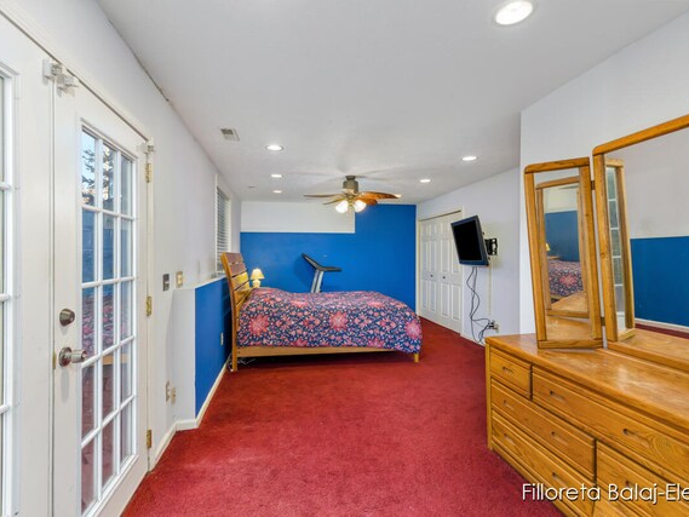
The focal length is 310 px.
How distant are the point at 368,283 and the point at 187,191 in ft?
14.0

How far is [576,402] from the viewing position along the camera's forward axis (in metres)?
1.42

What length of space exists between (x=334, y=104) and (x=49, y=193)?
165 centimetres

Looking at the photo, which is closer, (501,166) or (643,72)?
(643,72)

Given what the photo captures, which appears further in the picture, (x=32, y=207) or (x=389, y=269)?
(x=389, y=269)

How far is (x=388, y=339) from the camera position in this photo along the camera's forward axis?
3638mm

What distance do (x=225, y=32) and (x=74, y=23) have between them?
22.0 inches

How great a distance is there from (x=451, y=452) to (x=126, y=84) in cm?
276

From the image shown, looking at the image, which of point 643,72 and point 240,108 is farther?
point 240,108

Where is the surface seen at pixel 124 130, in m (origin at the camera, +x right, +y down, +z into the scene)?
(-1.06, -0.62, 1.47)

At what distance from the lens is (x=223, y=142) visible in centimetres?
278

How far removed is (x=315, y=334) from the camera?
3537mm

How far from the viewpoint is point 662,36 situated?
1.45 m

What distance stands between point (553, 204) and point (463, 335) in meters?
3.38

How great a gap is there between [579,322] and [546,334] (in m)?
0.20

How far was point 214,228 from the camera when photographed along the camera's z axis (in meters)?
3.57

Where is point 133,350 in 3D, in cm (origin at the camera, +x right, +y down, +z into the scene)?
(-108, 47, 157)

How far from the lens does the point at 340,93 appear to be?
1963mm

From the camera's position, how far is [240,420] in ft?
7.64

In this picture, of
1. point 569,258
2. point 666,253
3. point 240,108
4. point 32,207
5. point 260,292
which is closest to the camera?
point 32,207

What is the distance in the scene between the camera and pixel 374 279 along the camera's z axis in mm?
6225

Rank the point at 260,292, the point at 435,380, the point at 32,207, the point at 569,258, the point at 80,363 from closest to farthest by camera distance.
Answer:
the point at 32,207 < the point at 80,363 < the point at 569,258 < the point at 435,380 < the point at 260,292

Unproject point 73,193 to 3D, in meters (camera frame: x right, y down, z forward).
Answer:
(-1.00, -0.24, 1.12)
